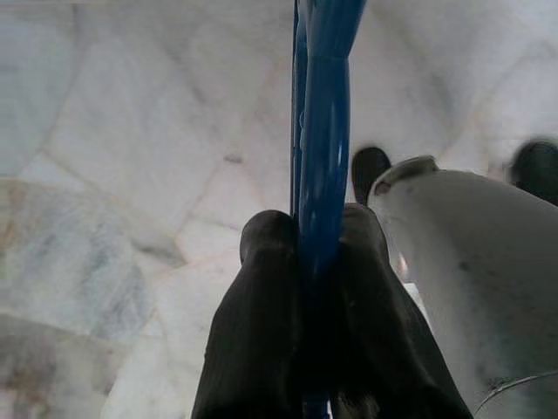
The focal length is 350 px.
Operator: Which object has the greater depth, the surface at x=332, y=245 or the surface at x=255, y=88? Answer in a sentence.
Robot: The surface at x=255, y=88 is deeper.
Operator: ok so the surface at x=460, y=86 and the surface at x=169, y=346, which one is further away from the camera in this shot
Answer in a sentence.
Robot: It would be the surface at x=169, y=346.
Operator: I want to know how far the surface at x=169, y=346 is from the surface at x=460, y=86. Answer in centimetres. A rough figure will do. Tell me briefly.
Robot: Roughly 75 cm in a straight line.
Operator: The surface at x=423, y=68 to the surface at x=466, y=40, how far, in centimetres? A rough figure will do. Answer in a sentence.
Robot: That's roughly 7 cm.
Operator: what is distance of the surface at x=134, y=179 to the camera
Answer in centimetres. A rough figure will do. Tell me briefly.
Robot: About 68 cm.
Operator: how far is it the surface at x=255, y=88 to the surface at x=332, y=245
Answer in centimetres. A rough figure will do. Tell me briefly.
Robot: ~58 cm
